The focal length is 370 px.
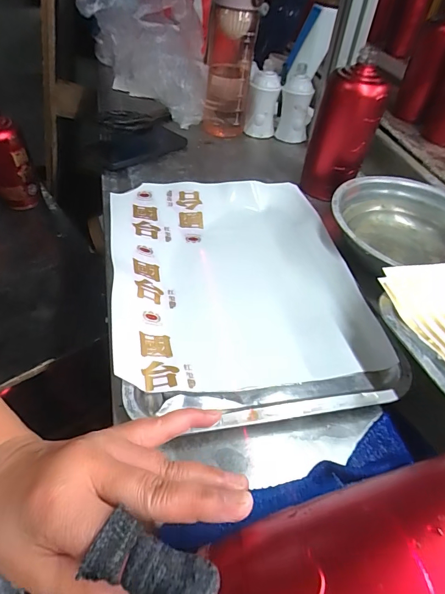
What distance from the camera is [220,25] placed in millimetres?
592

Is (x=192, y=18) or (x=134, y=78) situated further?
(x=134, y=78)

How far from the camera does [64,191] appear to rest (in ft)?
4.212

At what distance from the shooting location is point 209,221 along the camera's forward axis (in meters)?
0.488

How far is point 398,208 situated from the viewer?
520mm

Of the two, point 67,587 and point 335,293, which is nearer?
point 67,587

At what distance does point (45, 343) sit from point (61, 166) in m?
0.879

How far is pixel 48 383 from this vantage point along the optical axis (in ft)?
1.703

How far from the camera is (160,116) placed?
71.5 cm

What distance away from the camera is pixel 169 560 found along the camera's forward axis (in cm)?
16.1

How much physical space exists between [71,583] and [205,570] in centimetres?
6.9

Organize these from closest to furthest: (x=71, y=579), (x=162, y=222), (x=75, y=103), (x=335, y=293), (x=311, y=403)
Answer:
(x=71, y=579) < (x=311, y=403) < (x=335, y=293) < (x=162, y=222) < (x=75, y=103)

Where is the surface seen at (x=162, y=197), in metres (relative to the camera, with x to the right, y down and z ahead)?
(-0.080, -0.133, 0.496)

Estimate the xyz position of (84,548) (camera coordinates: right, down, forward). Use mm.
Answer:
(-61, 111, 163)

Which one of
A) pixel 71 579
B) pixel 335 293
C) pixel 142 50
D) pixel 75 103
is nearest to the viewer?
pixel 71 579

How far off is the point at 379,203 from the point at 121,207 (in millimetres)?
355

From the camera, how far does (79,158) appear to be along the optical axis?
116.9cm

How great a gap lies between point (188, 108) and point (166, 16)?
0.609ft

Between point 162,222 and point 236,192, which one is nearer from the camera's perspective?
point 162,222

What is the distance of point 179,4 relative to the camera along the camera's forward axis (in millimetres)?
680

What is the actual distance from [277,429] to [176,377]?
0.316 feet

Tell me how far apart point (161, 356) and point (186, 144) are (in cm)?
43.8

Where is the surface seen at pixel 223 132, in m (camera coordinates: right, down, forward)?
(0.003, -0.309, 0.694)
